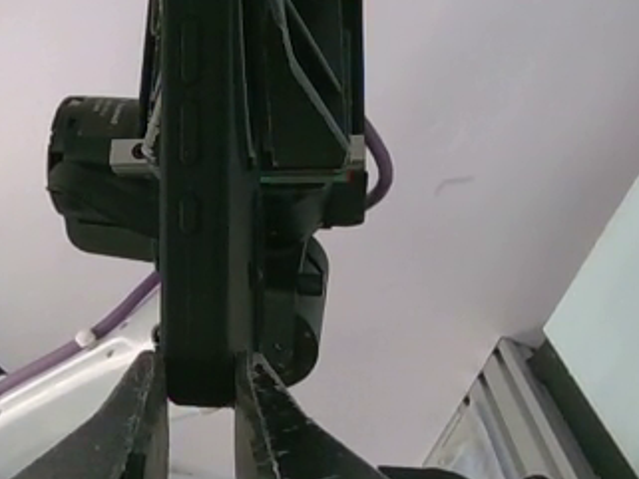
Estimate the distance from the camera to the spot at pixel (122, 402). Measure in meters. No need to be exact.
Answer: Roughly 0.11 m
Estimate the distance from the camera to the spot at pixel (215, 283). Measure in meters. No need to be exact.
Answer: Roughly 0.14 m
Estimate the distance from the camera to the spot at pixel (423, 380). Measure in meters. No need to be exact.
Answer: Roughly 0.79 m
